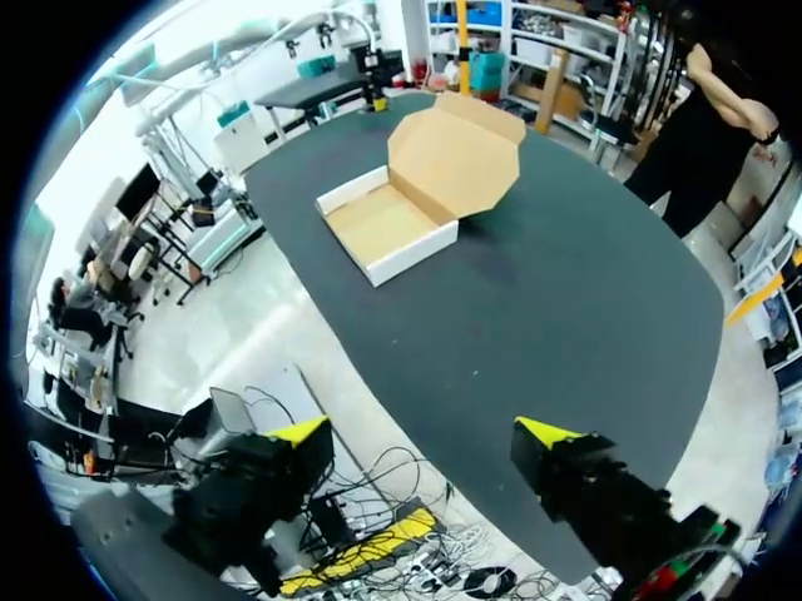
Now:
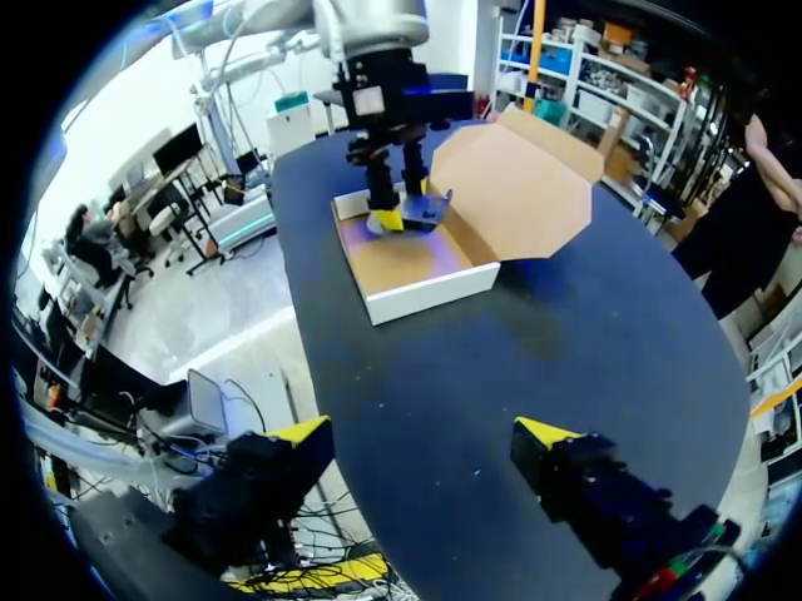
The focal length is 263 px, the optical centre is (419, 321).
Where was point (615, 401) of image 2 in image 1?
[576, 306]
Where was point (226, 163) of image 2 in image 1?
[187, 190]
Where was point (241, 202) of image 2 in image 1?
[212, 222]
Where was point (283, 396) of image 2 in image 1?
[302, 385]
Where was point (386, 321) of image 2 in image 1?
[384, 282]
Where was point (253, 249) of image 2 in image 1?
[235, 262]
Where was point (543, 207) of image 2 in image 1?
[482, 170]
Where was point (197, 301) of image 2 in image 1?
[193, 327]
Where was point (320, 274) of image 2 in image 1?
[322, 261]
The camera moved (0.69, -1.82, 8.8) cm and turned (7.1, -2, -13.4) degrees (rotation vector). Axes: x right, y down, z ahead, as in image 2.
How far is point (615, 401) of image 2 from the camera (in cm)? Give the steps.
Match in image 1: (576, 306)
Lens distortion: too large to triangulate
Depth ≈ 22.0 cm
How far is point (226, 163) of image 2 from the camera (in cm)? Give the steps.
Match in image 1: (187, 190)
Lens distortion: too large to triangulate
Depth ≈ 114.3 cm
